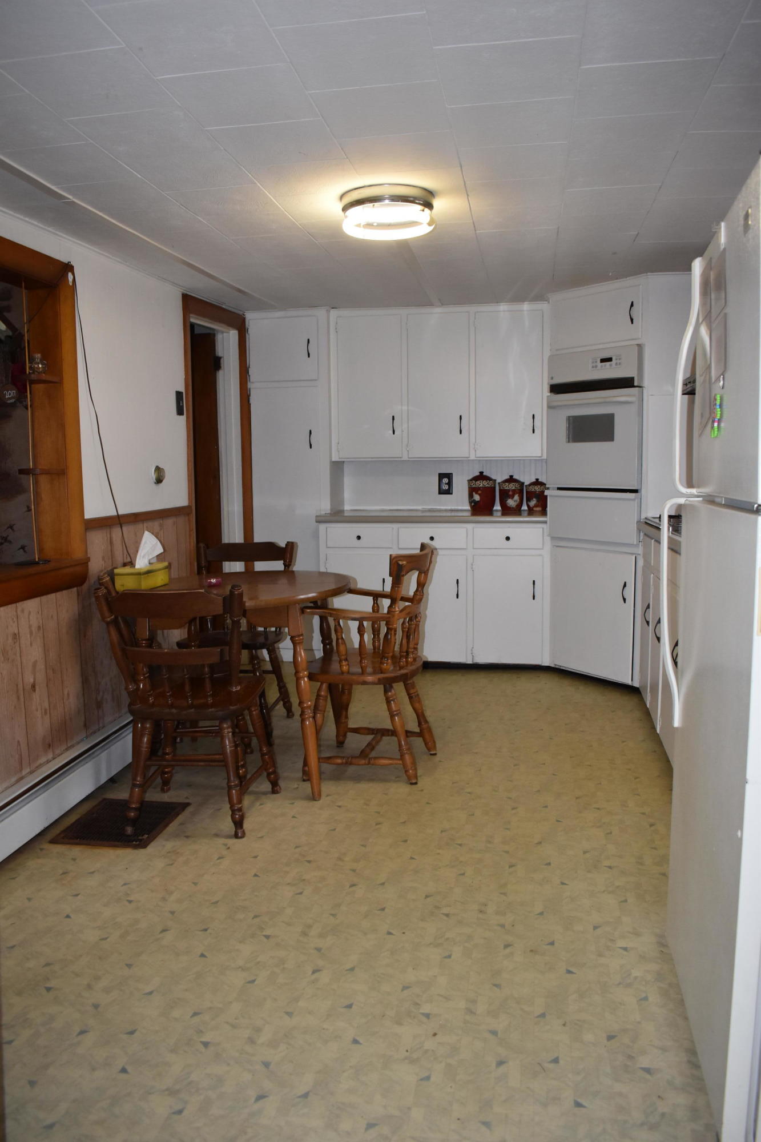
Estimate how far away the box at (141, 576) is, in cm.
326.1
